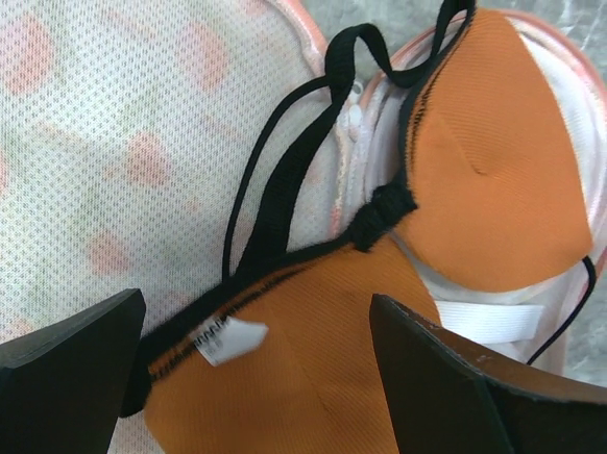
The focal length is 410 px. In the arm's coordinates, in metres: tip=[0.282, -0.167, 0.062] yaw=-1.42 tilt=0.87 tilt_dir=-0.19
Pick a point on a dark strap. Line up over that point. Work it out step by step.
Dark strap: pixel (267, 244)
Going straight down, the gripper lands at: (241, 292)
Error right in the image ≈ 0.019 m
Error up in the image ≈ 0.018 m
Image right, in the arm's axes = (cos(yaw), sin(yaw)) = (cos(-1.42), sin(-1.42)) = (0.150, -0.989)
Image up, in the arm's axes = (-sin(yaw), cos(yaw)) = (0.989, 0.150)
Move = error right × image right + error up × image up = 0.019 × (0.150, -0.989) + 0.018 × (0.989, 0.150) = (0.021, -0.016) m
Goal = tip + move = (0.282, -0.167) + (0.021, -0.016) = (0.303, -0.183) m
Length of the move = √(0.021² + (-0.016)²) = 0.026 m
Already lined up (within 0.02 m)? 0.026 ≥ 0.02, so no
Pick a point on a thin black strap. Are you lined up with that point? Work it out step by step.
Thin black strap: pixel (587, 260)
Going straight down, the gripper lands at: (241, 292)
Error right in the image ≈ 0.222 m
Error up in the image ≈ 0.009 m
Image right, in the arm's axes = (cos(yaw), sin(yaw)) = (cos(-1.42), sin(-1.42)) = (0.150, -0.989)
Image up, in the arm's axes = (-sin(yaw), cos(yaw)) = (0.989, 0.150)
Move = error right × image right + error up × image up = 0.222 × (0.150, -0.989) + 0.009 × (0.989, 0.150) = (0.042, -0.218) m
Goal = tip + move = (0.282, -0.167) + (0.042, -0.218) = (0.324, -0.385) m
Length of the move = √(0.042² + (-0.218)²) = 0.222 m
Lined up (within 0.02 m)? 0.222 ≥ 0.02, so no
